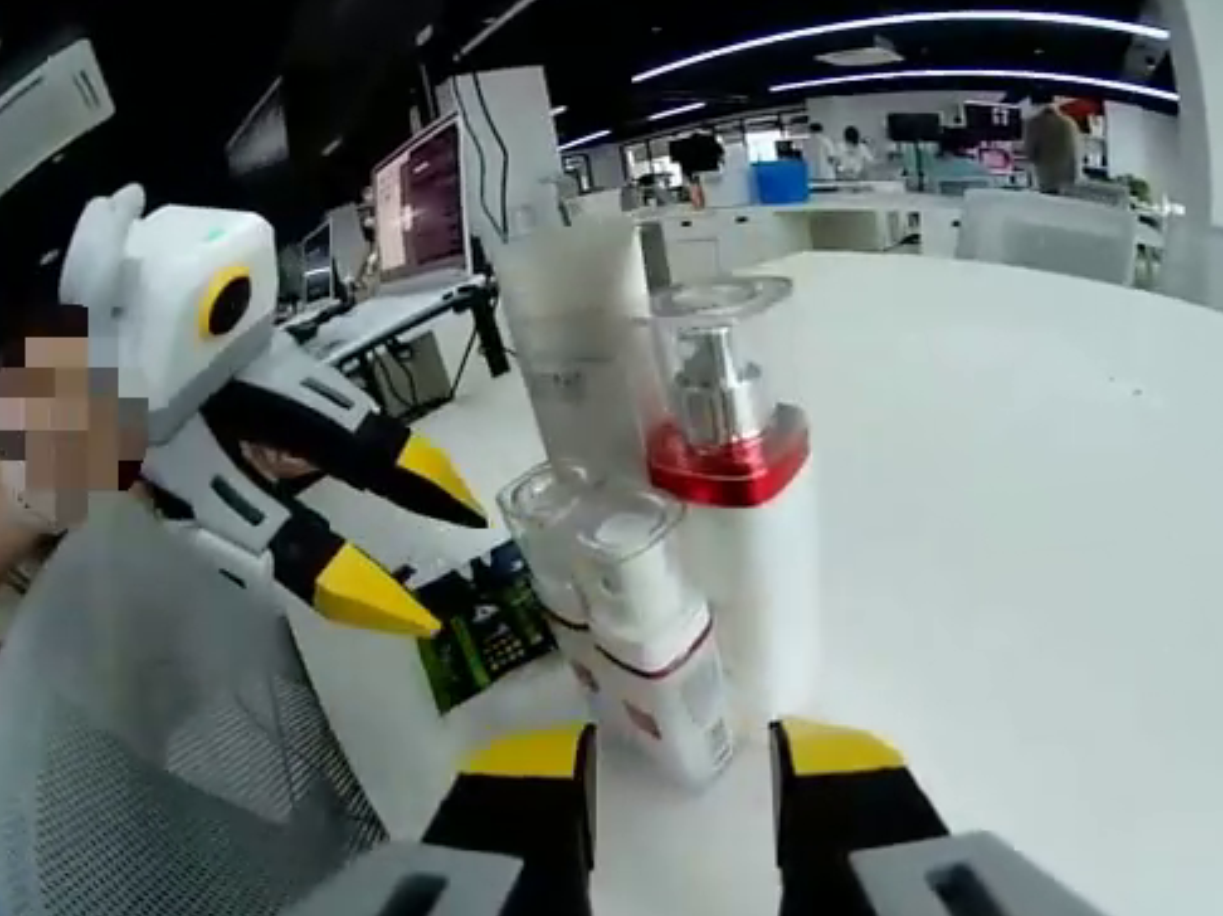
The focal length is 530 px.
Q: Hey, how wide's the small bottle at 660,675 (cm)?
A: 3.3cm
